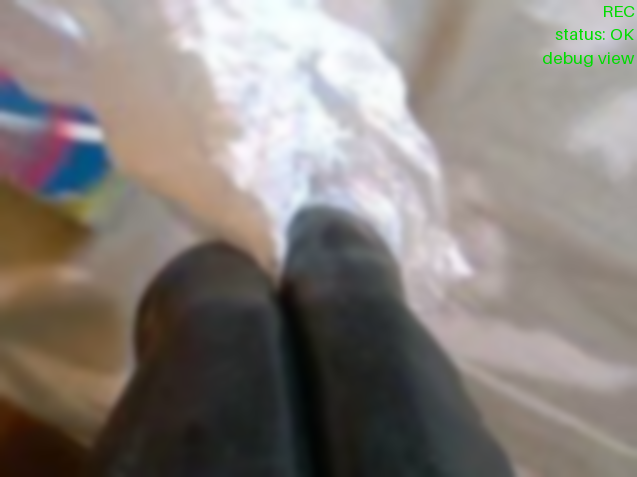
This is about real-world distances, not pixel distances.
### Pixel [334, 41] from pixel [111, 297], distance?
about 13.5 centimeters

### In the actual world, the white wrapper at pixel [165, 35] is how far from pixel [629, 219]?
about 19.5 centimeters

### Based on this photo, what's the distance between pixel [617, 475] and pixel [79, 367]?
about 16.9 centimeters

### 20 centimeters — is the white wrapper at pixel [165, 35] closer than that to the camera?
yes

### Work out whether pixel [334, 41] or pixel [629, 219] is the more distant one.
pixel [629, 219]

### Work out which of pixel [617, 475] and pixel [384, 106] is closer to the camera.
pixel [384, 106]

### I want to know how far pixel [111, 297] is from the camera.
about 23.0 centimeters

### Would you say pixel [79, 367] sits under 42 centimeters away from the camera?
yes

